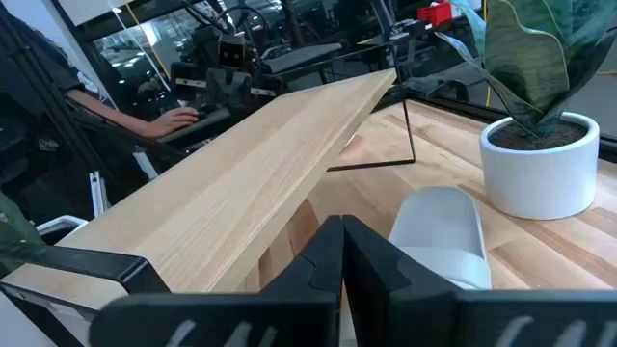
Q: Need the vertical delta between the gripper's pointing axis and the small potted plant in tool coordinates.
A. 0.068 metres down
B. 0.068 metres up
A: B
Q: Suppose you drive the end effector forward by 0.33 metres. Would you still come up short of the small potted plant?
A. Yes
B. No
A: B
Q: Left or right of the claw is the small potted plant?
A. right
B. left
A: A
